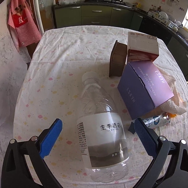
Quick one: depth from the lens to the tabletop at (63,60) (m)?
Looks like 0.221 m.
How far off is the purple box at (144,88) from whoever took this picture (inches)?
Estimated at 4.1 in.
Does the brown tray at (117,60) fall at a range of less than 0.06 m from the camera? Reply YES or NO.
NO
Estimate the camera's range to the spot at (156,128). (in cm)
It's roughly 14.8 cm from the lens.
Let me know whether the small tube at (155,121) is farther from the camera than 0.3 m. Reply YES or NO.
NO
